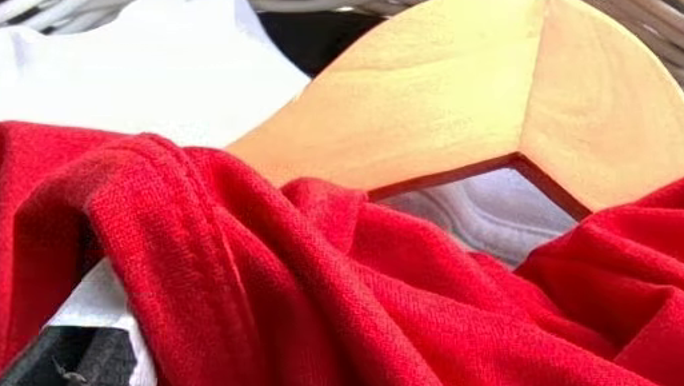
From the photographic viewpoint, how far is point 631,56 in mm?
217

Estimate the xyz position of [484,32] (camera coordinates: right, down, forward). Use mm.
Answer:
(35, -39, 217)

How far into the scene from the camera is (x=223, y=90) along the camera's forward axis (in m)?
0.238

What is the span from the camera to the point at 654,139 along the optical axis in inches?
8.46

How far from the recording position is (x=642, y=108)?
216 millimetres

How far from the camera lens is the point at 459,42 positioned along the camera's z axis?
0.711 ft

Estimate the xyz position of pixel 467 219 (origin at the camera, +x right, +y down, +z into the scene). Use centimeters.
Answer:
(3.3, 0.7, 23.1)

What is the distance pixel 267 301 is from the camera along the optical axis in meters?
0.114

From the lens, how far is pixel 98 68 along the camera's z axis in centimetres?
23.8

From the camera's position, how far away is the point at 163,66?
240 mm

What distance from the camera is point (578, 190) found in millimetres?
208
